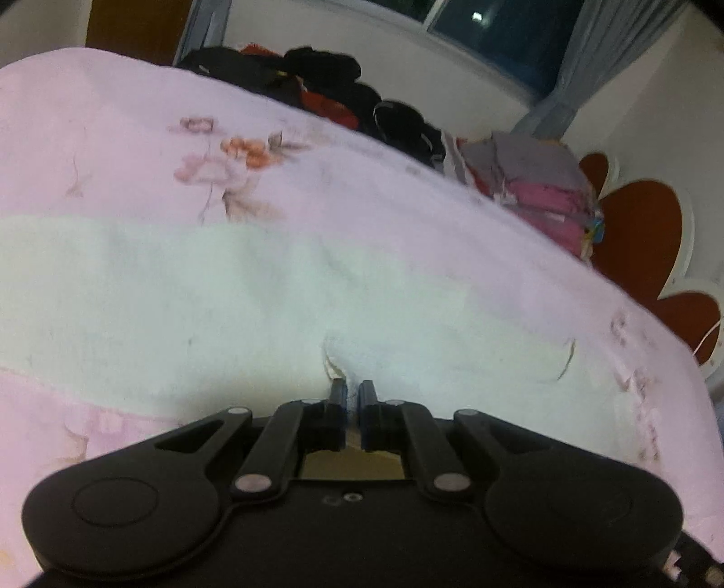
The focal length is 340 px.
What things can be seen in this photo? A black gripper, a pale white cloth, a pink floral bedspread, a pile of dark items, a stack of folded fabric, a brown panel with white edges, a window and grey curtains.
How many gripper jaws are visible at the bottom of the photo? There are two gripper jaws.
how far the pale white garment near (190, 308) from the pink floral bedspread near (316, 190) 143 mm
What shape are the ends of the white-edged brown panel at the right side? Rounded, like petals
